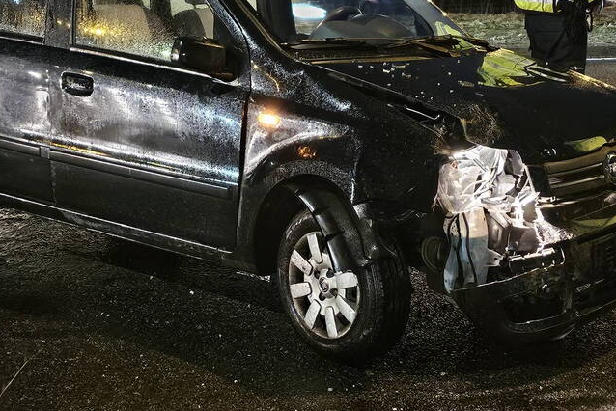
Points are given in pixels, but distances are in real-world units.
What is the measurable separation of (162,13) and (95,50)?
412 millimetres

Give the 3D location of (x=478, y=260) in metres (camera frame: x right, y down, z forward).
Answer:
(0.64, 0.21, 4.02)

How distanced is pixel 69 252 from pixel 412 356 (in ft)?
7.65

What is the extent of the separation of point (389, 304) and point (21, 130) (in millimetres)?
2278

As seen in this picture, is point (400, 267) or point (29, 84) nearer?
point (400, 267)

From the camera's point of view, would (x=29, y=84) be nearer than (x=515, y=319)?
No

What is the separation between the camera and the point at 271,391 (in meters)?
4.15

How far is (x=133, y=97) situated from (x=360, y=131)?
1.24 meters

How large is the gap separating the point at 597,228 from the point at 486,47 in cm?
147

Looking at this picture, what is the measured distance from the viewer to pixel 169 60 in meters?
4.81

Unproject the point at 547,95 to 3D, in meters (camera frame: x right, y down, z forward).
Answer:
(1.02, -0.47, 4.50)

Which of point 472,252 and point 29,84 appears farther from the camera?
point 29,84

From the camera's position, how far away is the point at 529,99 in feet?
14.4

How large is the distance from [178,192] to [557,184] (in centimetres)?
171

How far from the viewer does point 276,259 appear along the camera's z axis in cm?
472

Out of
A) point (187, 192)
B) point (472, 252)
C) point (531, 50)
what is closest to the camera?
point (472, 252)

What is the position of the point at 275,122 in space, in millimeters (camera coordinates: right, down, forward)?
(-136, -352, 4441)

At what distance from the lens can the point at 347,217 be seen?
167 inches

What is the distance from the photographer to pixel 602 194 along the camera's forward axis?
429 centimetres

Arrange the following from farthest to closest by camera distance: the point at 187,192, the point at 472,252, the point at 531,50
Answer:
the point at 531,50
the point at 187,192
the point at 472,252

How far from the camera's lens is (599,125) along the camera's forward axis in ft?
14.5

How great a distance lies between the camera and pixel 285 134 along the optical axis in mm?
4405

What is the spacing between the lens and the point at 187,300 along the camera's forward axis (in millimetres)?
5166
